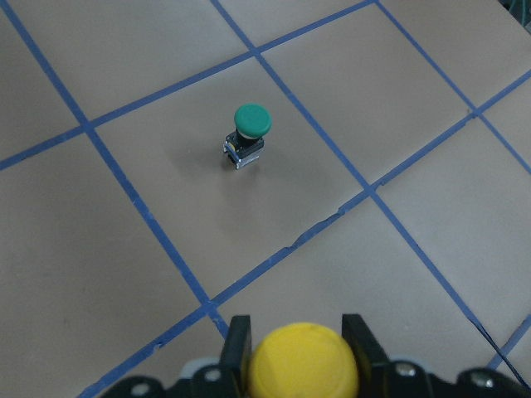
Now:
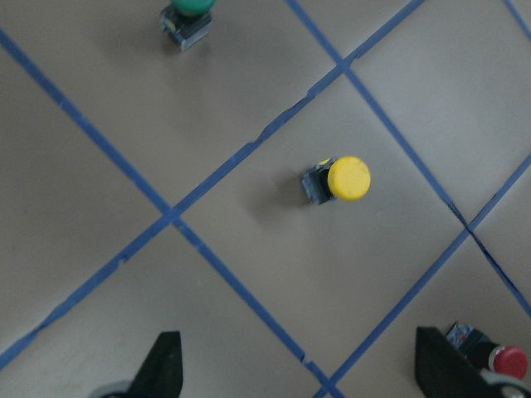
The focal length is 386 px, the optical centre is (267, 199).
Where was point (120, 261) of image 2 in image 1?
[156, 346]
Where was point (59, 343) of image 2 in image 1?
out of view
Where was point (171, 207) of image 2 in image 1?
[209, 299]
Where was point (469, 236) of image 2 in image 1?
[502, 362]
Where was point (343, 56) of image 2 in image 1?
[369, 183]
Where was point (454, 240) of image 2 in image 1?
[488, 363]
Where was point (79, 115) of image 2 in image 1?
[145, 211]
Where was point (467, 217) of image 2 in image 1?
[498, 342]
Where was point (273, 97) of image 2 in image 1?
[308, 211]
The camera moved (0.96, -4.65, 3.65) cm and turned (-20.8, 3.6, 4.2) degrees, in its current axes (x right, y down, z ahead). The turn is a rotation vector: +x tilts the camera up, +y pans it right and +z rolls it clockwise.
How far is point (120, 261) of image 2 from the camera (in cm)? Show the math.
Same point in image 1: (156, 346)
Lens distortion: small
Corrected for the turn = (156, 346) rotated by (20.8, -3.6, -4.2) degrees = (143, 209)
Shift in y = 209 - 261 = -52 px
Pixels from centre = 209 - 199 = 10 px
Depth = (focal length * move down - pixels from centre * move ahead) / shift = (386 * (-4.65) - 10 * 3.65) / (-52) = (-1794.9 - 36.5) / (-52) = -1831.4 / (-52) = 35.2 cm
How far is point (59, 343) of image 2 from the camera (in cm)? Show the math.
Same point in image 1: out of view, so can't triangulate
Depth by eye: about 33.3 cm
